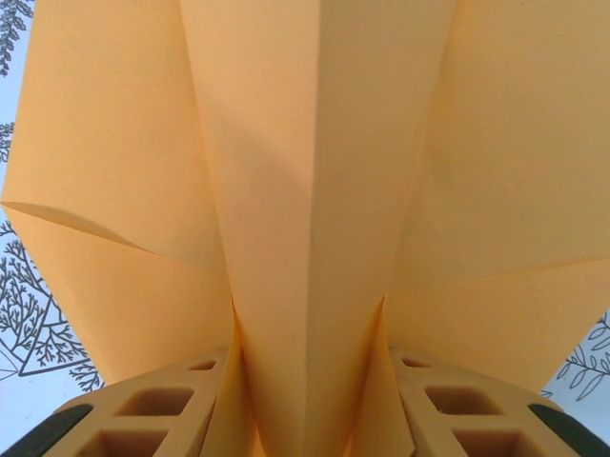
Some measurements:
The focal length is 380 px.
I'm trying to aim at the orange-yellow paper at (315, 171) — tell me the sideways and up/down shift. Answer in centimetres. Go 0.1 centimeters to the right and 5.1 centimeters up.
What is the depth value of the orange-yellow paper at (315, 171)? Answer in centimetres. The orange-yellow paper at (315, 171) sits about 6.9 centimeters away.
